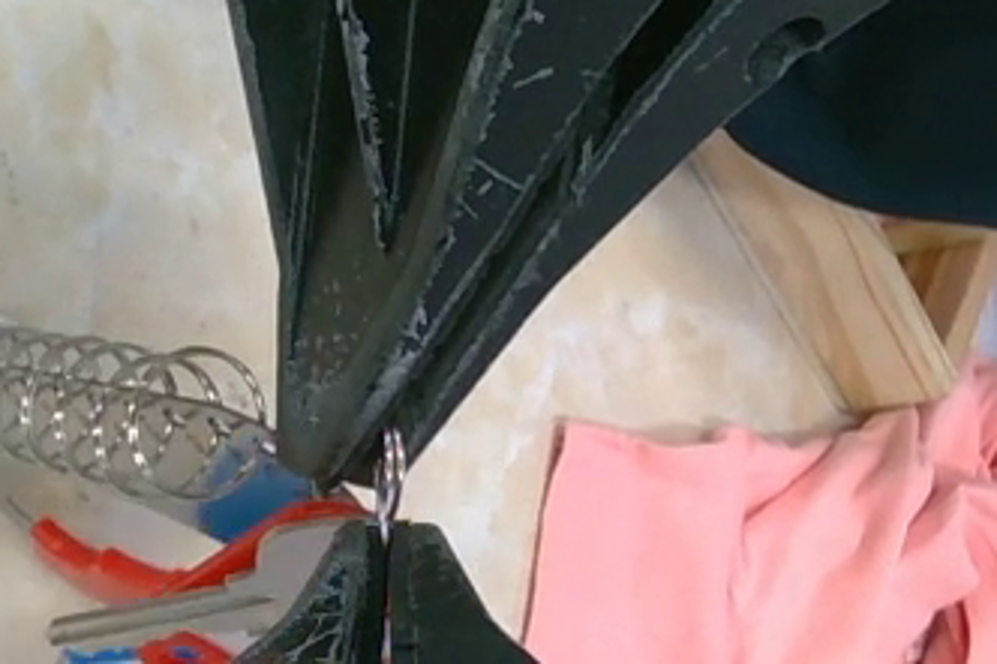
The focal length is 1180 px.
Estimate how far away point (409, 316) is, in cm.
13.8
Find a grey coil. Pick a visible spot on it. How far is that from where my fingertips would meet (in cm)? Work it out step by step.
Where the fingertips would meet: pixel (396, 551), depth ≈ 14.9 cm
Grey coil: pixel (157, 425), depth ≈ 17.6 cm
Ahead = object depth − fingertip depth = 17.6 − 14.9 = 2.7 cm
Right of the fingertips ≈ -3.6 cm
Down from the fingertips ≈ -1.5 cm
Distance = √(ahead² + right² + down²) = √(2.7² + (-3.6)² + (-1.5)²) = 4.7 cm
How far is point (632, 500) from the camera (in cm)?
42.1
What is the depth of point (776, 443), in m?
0.474
